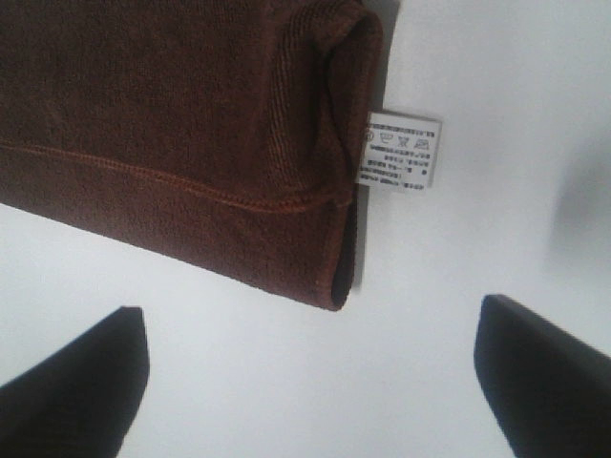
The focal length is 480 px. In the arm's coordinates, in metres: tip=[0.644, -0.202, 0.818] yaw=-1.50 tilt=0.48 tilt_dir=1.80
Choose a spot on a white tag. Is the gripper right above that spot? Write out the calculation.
White tag: at (399, 155)
Spot straight below the gripper: (388, 225)
Gap right in the picture ≈ 0.001 m
Gap up in the picture ≈ 0.028 m
Picture right, in the arm's axes = (cos(yaw), sin(yaw)) = (cos(-1.50), sin(-1.50)) = (0.071, -0.997)
Picture up, in the arm's axes = (-sin(yaw), cos(yaw)) = (0.997, 0.071)
Move = gap right × picture right + gap up × picture up = 0.001 × (0.071, -0.997) + 0.028 × (0.997, 0.071) = (0.028, 0.001) m
Target = tip + move = (0.644, -0.202) + (0.028, 0.001) = (0.672, -0.201) m
Distance to move = √(0.028² + 0.001²) = 0.028 m
Lined up (within 0.02 m)? 0.028 ≥ 0.02, so no
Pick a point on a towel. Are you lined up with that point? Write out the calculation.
Towel: at (187, 131)
Spot straight below the gripper: (388, 225)
Gap right in the picture ≈ -0.080 m
Gap up in the picture ≈ 0.028 m
Picture right, in the arm's axes = (cos(yaw), sin(yaw)) = (cos(-1.50), sin(-1.50)) = (0.071, -0.997)
Picture up, in the arm's axes = (-sin(yaw), cos(yaw)) = (0.997, 0.071)
Move = gap right × picture right + gap up × picture up = -0.080 × (0.071, -0.997) + 0.028 × (0.997, 0.071) = (0.022, 0.082) m
Target = tip + move = (0.644, -0.202) + (0.022, 0.082) = (0.666, -0.120) m
Distance to move = √(0.022² + 0.082²) = 0.085 m
Lined up (within 0.02 m)? 0.085 ≥ 0.02, so no
